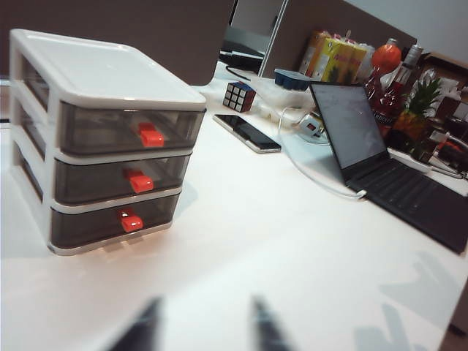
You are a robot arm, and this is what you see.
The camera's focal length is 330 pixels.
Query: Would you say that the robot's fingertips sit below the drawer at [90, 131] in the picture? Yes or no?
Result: Yes.
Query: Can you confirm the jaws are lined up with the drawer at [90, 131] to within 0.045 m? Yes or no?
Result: No
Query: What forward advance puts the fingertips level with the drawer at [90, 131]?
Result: About 0.178 m.
